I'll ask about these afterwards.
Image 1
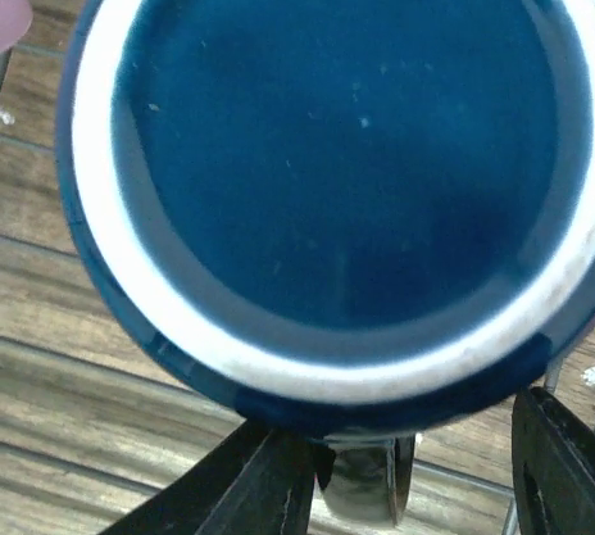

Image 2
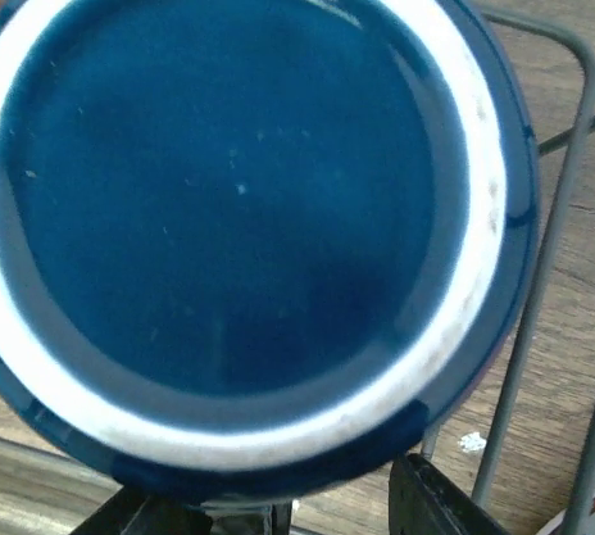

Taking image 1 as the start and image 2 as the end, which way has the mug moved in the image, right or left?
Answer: left
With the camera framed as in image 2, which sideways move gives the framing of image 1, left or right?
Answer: left
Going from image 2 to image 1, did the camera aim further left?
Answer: yes
